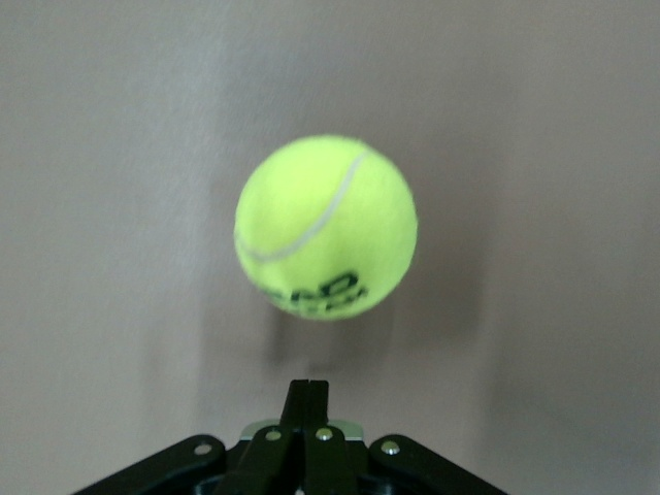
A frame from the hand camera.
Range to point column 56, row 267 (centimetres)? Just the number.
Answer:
17.0
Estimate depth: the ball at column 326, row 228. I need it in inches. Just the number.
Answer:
4.8
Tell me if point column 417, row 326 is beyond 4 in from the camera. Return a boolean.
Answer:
True
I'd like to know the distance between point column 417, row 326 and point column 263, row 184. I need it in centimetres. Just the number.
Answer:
10.3
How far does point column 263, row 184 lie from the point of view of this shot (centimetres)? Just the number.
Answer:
13.3
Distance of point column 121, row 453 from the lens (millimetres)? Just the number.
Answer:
183
